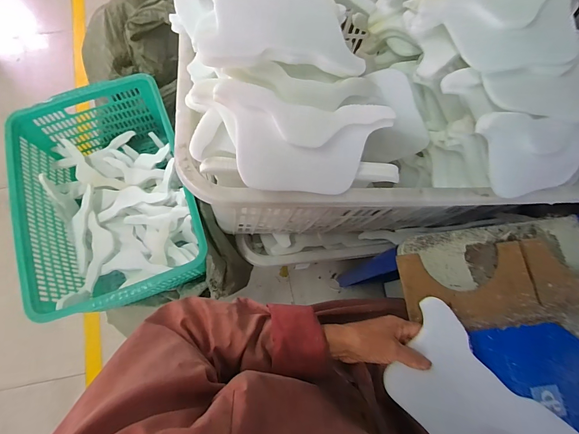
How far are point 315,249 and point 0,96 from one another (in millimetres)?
1630

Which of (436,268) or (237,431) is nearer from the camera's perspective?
(237,431)

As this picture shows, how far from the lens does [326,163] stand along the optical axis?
0.488 meters

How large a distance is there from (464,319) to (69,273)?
894 mm

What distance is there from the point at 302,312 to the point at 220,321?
0.362ft

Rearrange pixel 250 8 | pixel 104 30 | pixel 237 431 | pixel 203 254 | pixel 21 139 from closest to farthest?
1. pixel 237 431
2. pixel 250 8
3. pixel 203 254
4. pixel 21 139
5. pixel 104 30

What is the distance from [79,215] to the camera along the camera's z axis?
33.33 inches

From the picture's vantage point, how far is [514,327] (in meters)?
0.598

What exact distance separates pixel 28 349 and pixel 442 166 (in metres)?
1.470

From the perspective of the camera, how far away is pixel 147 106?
91.9 cm

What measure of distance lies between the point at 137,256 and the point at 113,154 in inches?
13.43

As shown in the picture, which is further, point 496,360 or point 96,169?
point 96,169

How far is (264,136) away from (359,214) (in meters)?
0.324

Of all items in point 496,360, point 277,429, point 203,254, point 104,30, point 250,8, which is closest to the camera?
point 277,429

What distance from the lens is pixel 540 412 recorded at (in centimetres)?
43.0

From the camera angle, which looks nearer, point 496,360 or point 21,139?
point 496,360

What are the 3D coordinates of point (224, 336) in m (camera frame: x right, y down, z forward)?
(-0.081, 0.147, 0.390)

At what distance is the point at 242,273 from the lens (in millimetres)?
872

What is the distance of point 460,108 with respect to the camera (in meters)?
0.603

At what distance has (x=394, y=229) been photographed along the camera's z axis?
87.1cm

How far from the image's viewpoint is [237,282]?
2.811ft

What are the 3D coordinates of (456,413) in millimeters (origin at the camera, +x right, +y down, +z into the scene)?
(219, 261, 447)

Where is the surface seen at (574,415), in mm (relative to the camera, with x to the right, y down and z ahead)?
(464, 326, 570)
